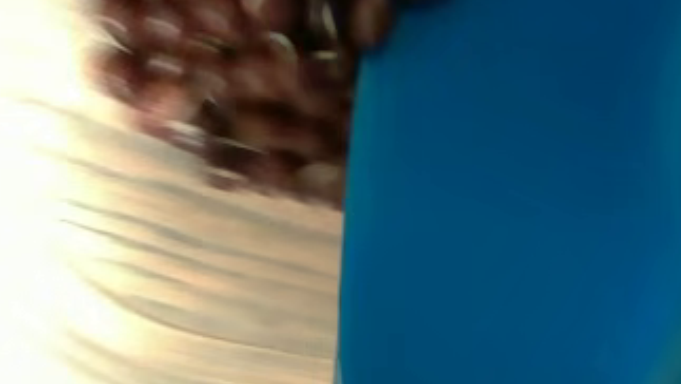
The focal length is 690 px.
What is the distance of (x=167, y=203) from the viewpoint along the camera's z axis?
13.3cm

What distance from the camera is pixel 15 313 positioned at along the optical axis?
139 mm

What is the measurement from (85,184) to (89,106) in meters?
0.016

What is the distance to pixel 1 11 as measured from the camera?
11.3 cm

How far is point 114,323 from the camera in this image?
0.470ft

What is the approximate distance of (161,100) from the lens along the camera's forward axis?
0.118 meters

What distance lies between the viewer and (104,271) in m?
0.137

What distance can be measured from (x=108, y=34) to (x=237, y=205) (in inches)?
1.57

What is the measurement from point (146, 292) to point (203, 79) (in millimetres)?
49

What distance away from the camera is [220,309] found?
0.145m

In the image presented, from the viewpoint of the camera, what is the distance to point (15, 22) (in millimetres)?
114

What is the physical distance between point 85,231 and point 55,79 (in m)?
0.031

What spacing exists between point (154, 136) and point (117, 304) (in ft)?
0.128

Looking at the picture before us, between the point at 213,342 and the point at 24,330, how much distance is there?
0.039 meters

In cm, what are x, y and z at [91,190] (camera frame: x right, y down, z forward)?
(-4.7, 0.0, 12.9)

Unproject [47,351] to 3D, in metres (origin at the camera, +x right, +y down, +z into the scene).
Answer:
(-0.063, 0.034, 0.144)

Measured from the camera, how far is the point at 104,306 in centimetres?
14.1

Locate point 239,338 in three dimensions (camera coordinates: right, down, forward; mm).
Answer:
(-22, 32, 149)
